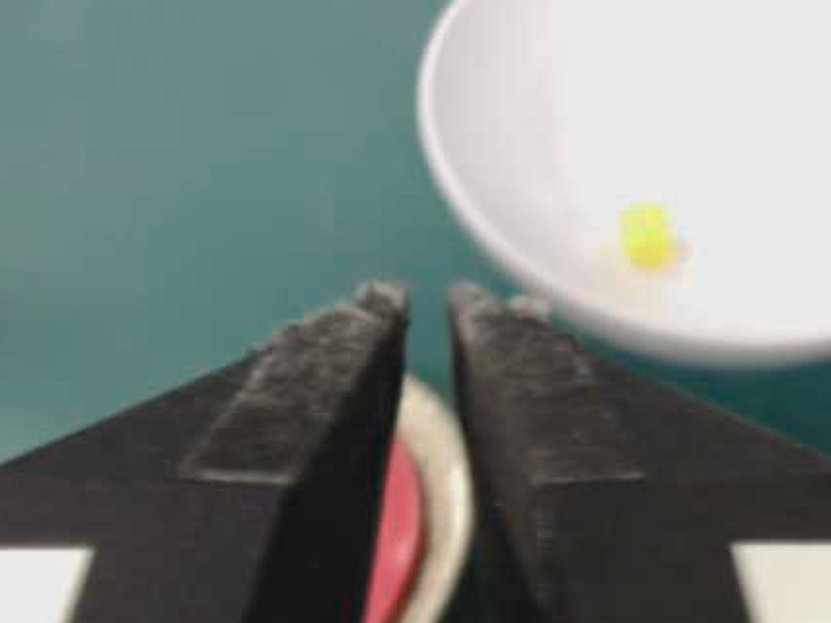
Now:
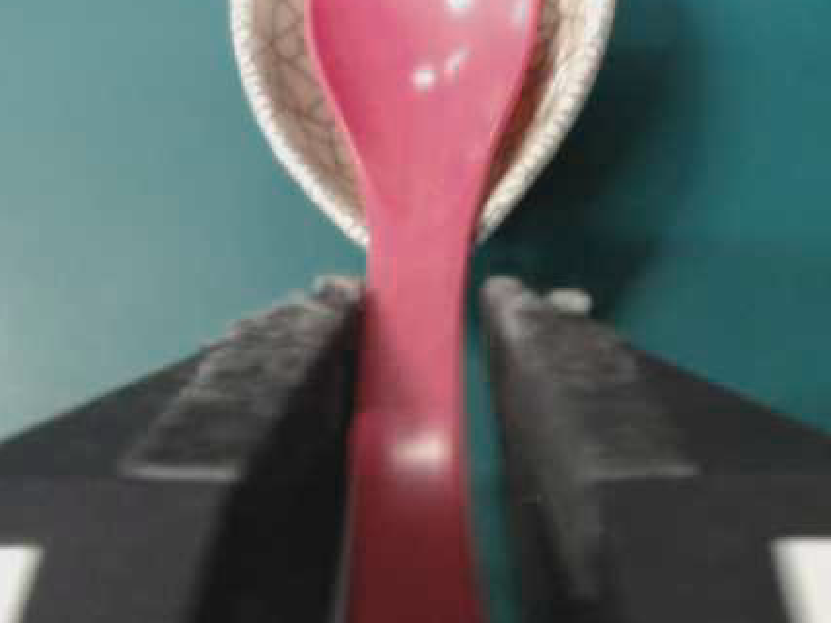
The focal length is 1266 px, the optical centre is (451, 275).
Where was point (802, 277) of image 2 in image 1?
out of view
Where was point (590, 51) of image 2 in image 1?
[439, 596]
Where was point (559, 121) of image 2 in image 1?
out of view
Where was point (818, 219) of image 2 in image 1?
out of view
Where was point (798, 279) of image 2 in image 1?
out of view
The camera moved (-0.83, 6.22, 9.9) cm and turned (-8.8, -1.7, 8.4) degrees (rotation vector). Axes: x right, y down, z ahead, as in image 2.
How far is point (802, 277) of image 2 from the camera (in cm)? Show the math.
Same point in image 1: out of view, so can't triangulate
Depth ≈ 20.4 cm
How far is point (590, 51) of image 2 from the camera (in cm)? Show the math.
Same point in image 1: (439, 596)
Lens distortion: small
With the camera's turn undone = (439, 596) rotated by (8.8, 1.7, -8.4) degrees = (508, 392)
Shift in y = 392 - 51 = 341 px
Pixels from centre = 392 - 275 = 117 px
Depth = (focal length · move down - pixels from centre · move ahead) / shift = (1266 · 6.22 - 117 · 9.9) / 341 = (7874.52 - 1158.3) / 341 = 6716.22 / 341 = 19.7 cm
